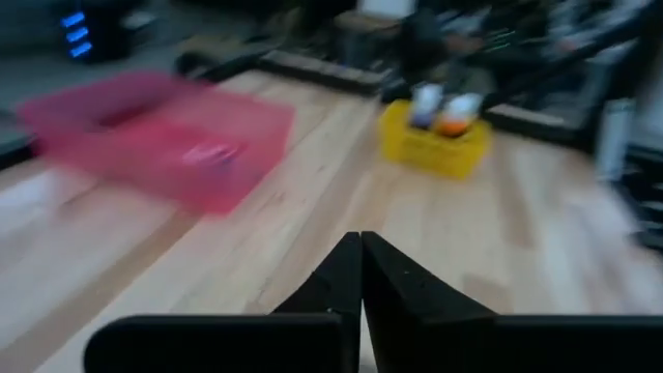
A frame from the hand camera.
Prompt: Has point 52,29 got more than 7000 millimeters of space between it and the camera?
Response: no

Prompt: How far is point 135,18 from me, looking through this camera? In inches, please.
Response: around 144.3 inches

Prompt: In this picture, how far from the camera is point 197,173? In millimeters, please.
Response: around 323 millimeters

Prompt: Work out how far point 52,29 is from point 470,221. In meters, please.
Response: around 4.143 meters

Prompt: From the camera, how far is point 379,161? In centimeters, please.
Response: around 50.5 centimeters

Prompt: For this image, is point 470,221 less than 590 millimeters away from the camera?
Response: yes

